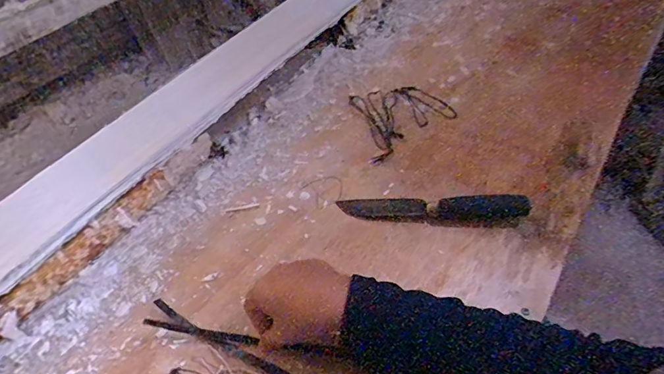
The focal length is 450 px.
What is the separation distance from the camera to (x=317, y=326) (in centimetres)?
39.4

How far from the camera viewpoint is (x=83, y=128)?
6.936 ft

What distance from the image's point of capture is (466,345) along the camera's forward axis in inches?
15.20

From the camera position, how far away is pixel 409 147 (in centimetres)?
61.5

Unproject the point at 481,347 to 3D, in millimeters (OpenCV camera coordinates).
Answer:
(128, 137, 384)

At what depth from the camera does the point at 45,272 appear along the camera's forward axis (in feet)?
1.566

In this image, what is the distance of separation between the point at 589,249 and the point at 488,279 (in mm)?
111

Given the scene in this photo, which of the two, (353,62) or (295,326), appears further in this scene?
(353,62)

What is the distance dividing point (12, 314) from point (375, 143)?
0.460m

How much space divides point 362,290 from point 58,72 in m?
2.192

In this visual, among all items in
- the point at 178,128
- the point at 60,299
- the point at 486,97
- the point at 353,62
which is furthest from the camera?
the point at 353,62

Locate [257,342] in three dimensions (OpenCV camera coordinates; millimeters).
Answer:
(-72, 151, 437)

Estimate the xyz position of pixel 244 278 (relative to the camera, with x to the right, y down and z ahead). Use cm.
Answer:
(-9.6, 10.0, 49.0)

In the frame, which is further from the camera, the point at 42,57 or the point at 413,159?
the point at 42,57

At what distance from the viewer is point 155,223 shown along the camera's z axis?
0.554 metres

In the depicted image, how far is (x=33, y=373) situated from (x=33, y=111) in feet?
6.420

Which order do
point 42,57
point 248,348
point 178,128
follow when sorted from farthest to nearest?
point 42,57, point 178,128, point 248,348

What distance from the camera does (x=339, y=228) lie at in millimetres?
529

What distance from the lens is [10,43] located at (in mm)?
1149

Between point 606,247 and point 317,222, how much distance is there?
12.37 inches

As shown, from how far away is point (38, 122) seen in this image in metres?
2.022

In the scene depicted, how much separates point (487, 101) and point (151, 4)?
74.31 inches

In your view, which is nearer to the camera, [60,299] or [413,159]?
[60,299]
